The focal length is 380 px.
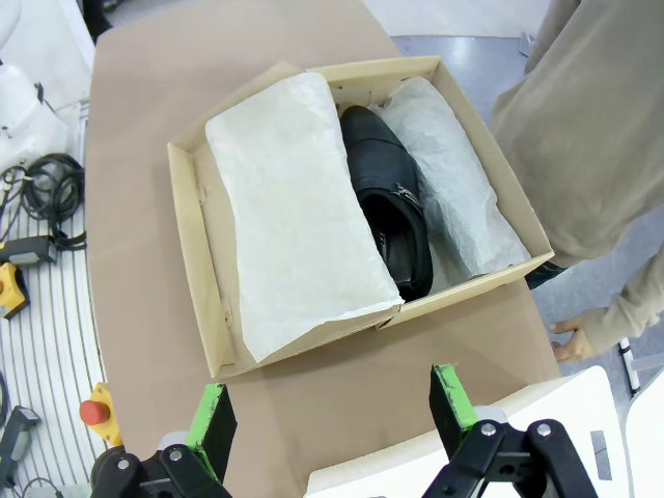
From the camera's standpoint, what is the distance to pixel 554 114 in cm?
48.1

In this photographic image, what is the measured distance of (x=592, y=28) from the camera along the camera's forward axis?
1.166 feet

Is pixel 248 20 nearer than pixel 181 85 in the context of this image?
No

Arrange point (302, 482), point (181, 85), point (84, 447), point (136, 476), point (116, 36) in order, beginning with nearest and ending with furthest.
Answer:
point (136, 476) → point (302, 482) → point (84, 447) → point (181, 85) → point (116, 36)

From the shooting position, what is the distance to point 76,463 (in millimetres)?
460

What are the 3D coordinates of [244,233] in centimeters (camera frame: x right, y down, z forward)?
(-10.7, -2.8, 44.8)

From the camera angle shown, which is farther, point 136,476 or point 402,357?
point 402,357

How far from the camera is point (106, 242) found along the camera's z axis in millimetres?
470

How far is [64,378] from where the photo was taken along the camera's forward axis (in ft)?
1.695

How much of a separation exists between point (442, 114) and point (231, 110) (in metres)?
0.290

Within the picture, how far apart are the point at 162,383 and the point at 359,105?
477 millimetres

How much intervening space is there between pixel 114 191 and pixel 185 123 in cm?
15.7

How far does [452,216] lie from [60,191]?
73.0 cm

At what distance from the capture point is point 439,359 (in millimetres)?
453

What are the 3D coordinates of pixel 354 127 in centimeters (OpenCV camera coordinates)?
(2.9, -17.0, 47.2)

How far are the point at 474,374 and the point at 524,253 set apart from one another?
0.168 meters

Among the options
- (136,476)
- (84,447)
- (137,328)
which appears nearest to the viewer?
(136,476)

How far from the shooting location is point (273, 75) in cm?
44.5

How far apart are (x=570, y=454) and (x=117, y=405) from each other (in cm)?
48.3

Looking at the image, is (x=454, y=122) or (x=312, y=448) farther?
(x=454, y=122)

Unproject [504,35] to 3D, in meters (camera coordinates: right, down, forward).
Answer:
(1.260, -1.613, 2.206)

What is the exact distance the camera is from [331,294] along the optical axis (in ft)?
1.236

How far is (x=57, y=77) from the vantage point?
142.3cm
